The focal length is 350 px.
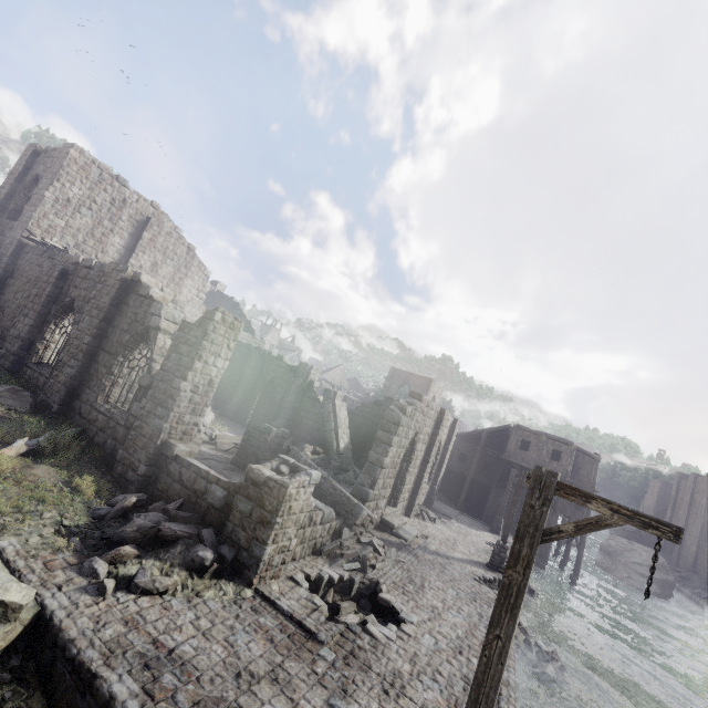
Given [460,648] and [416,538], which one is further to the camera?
[416,538]

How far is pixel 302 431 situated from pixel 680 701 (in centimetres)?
2261

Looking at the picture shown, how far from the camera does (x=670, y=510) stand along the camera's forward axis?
52.7 m

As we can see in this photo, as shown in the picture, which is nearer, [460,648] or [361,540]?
[460,648]

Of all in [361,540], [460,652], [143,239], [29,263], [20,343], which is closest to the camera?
[460,652]

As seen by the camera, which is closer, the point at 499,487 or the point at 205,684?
the point at 205,684

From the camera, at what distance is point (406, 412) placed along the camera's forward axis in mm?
15656

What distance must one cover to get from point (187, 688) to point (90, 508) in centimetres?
544

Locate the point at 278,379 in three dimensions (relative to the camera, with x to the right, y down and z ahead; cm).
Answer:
(-583, 200, 2722)

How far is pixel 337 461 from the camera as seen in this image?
22.1m

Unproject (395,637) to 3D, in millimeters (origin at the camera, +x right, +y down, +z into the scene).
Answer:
(980, 6701, 8359)

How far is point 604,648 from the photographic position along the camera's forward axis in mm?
17797

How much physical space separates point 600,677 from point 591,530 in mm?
16877

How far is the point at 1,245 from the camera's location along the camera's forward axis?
63.6 ft

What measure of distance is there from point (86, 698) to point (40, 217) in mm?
22241

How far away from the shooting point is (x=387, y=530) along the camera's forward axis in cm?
1622

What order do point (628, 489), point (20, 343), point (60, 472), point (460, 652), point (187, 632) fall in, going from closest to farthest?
point (187, 632) → point (460, 652) → point (60, 472) → point (20, 343) → point (628, 489)

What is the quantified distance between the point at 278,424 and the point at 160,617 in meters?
18.9

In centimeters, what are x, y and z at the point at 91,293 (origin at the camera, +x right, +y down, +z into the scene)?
(-1084, -249, 1460)

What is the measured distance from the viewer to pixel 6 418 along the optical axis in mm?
11000

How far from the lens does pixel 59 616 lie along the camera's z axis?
17.8ft

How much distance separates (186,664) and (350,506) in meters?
7.73

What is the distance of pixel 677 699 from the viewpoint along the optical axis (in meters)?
15.6
